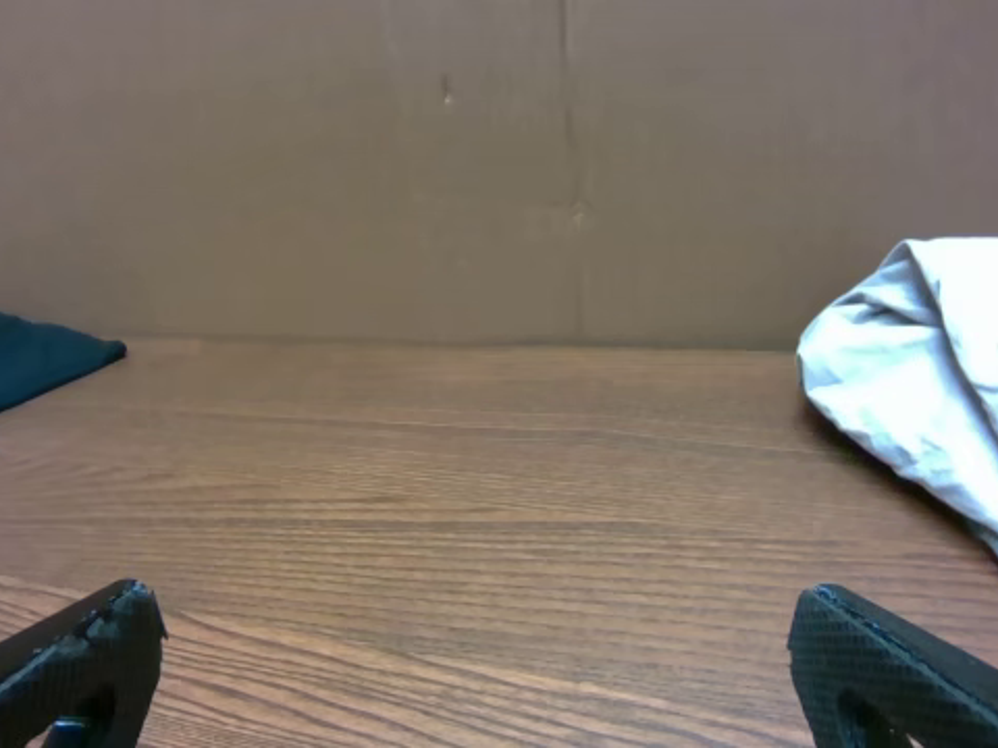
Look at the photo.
Say whether the arm needs to shift left or right to align with the cloth at (972, 360).
For the cloth at (972, 360), it's right.
Forward gap along the tool axis between gripper tips and the cloth at (972, 360)? [inches]
10.4 inches forward.
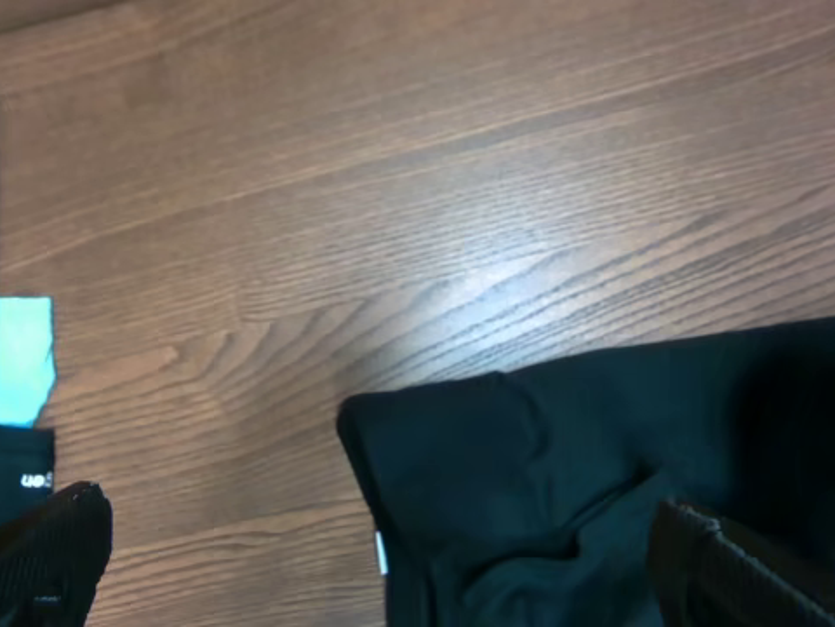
Say whether the arm needs to shift left or right to align with the small white label at (30, 479).
For the small white label at (30, 479), it's left.
Forward gap along the tool axis between gripper tips and the dark cloth at (517, 464)? [inches]
7.6 inches forward.
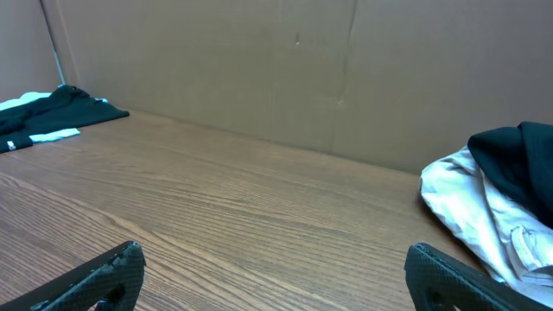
Say whether the arm needs to shift left or right to align with the dark cloth at (511, 150).
For the dark cloth at (511, 150), it's right.
Forward gap along the tool axis between gripper tips and the dark cloth at (511, 150)? [inches]
10.4 inches forward.
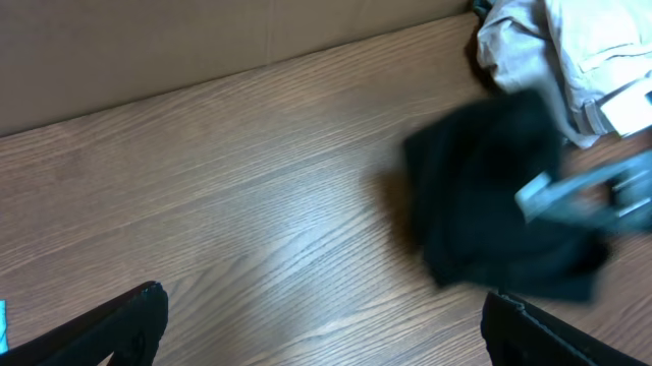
Say whether the arm needs to shift left or right to align with the dark cloth at (481, 153).
For the dark cloth at (481, 153), it's right.
Forward gap along the tool axis between gripper tips and the dark cloth at (481, 153)? [inches]
8.4 inches forward.
